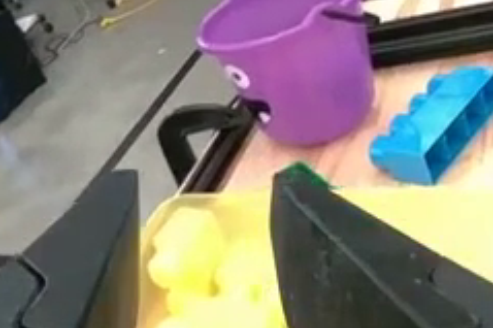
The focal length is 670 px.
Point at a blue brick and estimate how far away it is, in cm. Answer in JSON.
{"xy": [419, 149], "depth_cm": 52.1}
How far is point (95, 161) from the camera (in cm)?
288.0
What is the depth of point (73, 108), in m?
3.567
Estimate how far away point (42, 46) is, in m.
4.766
